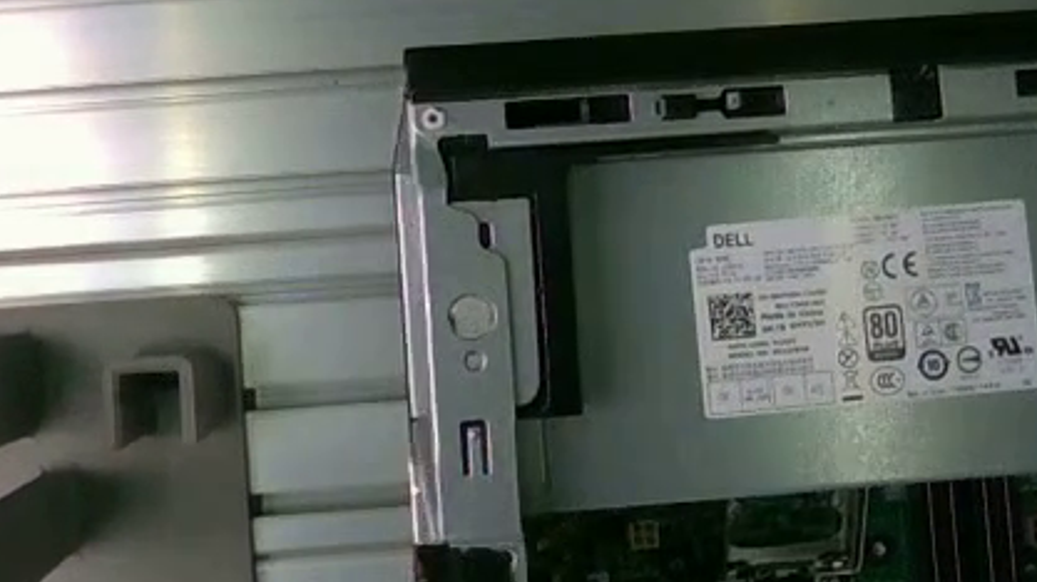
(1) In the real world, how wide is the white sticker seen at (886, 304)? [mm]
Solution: 41 millimeters.
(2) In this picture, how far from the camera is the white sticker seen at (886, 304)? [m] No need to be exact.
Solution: 0.22 meters.
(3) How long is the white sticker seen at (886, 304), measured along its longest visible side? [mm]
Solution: 76 millimeters.
